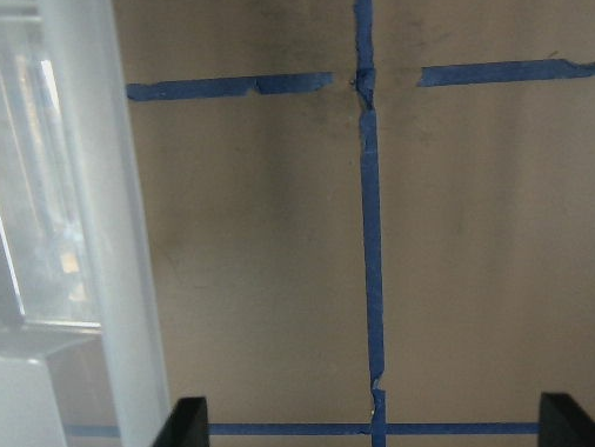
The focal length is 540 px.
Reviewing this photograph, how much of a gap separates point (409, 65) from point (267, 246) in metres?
0.134

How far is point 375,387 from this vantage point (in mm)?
364

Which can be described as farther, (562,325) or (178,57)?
(562,325)

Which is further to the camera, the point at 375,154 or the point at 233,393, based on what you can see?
the point at 233,393

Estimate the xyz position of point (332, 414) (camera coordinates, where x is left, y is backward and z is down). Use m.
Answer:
(-0.024, -0.378, 0.132)

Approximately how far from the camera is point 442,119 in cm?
28.6

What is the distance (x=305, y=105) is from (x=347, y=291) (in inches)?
4.63

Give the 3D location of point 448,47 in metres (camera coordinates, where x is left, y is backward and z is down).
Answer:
(-0.077, -0.271, -0.090)

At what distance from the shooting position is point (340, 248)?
32.5cm

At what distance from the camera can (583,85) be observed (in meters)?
0.270

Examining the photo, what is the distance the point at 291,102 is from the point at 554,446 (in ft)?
0.695

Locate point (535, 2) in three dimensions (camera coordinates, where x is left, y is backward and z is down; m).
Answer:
(-0.117, -0.257, -0.109)

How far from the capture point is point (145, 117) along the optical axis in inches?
12.09

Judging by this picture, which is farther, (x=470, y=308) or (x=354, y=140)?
(x=470, y=308)

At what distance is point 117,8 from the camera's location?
28.5 cm

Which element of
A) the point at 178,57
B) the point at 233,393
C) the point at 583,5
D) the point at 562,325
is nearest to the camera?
the point at 583,5

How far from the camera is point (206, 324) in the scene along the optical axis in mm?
359

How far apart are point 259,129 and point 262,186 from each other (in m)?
0.033

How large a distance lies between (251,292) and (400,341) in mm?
100

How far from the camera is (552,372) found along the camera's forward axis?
34.3 cm

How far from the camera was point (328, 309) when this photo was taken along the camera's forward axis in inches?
13.52

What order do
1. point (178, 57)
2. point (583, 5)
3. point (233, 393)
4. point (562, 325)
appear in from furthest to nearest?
point (233, 393)
point (562, 325)
point (178, 57)
point (583, 5)

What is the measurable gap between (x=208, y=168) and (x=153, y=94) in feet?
0.164
